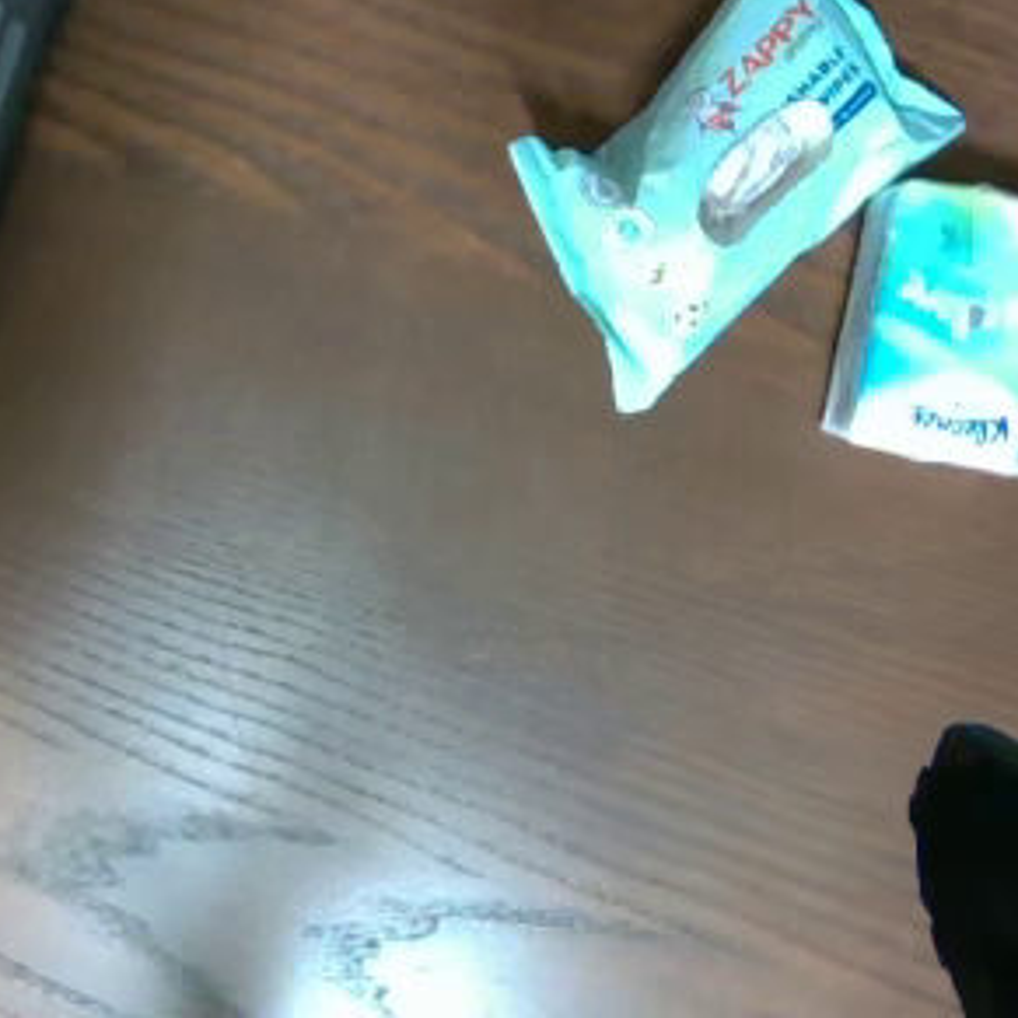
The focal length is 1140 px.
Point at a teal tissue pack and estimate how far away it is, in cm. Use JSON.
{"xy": [967, 260], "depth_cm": 30.4}
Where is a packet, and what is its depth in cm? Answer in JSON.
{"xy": [788, 120], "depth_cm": 29.7}
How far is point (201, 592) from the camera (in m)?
0.353
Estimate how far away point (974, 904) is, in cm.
8.3
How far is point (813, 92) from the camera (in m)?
0.296
